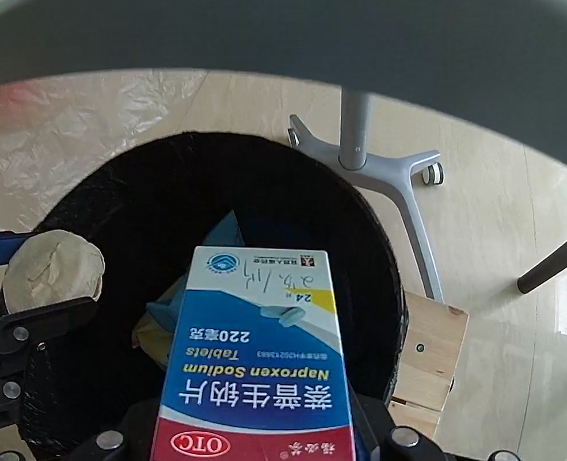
d(the pill box at (x=258, y=355), point (x=149, y=231)) (centimetres)	20
d(point (x=69, y=385), point (x=518, y=393)) (centimetres)	99
d(point (x=171, y=419), point (x=206, y=273)) (centimetres)	5
d(point (x=204, y=353), point (x=357, y=425)) (centimetres)	4
farther one between point (x=69, y=385) and point (x=171, y=419)	point (x=69, y=385)
point (x=518, y=393) depth estimate (centimetres)	72
